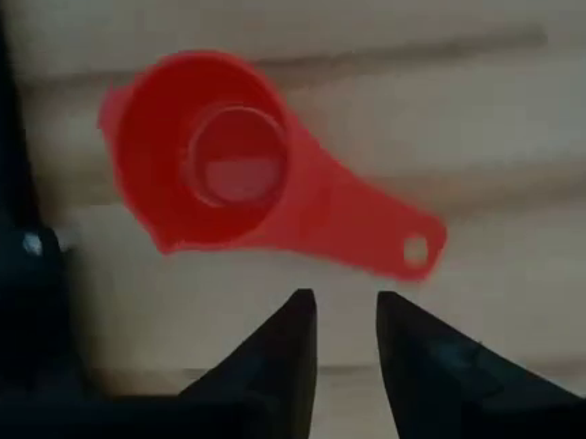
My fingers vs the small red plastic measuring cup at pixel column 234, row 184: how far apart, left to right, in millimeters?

47 millimeters left.

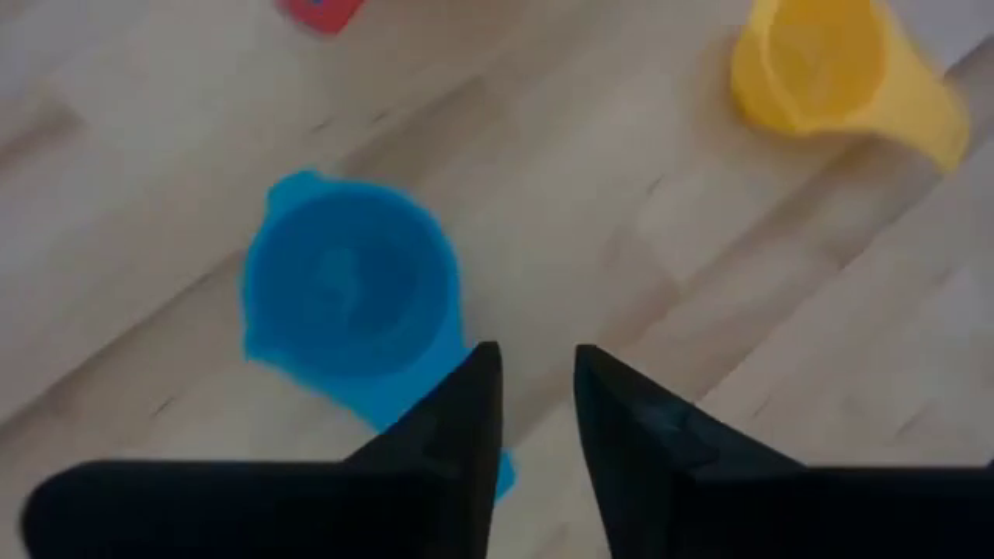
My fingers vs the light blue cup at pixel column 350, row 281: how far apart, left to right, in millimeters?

67 millimeters left.

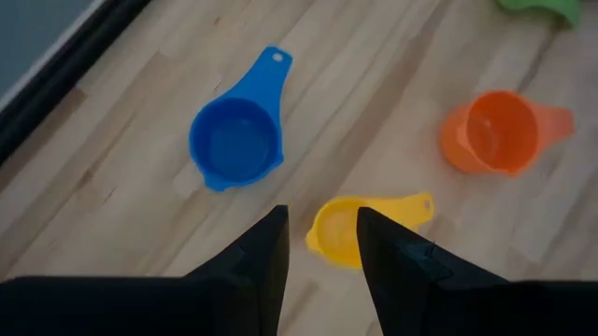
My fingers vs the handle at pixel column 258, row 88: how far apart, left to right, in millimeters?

49 millimeters left.

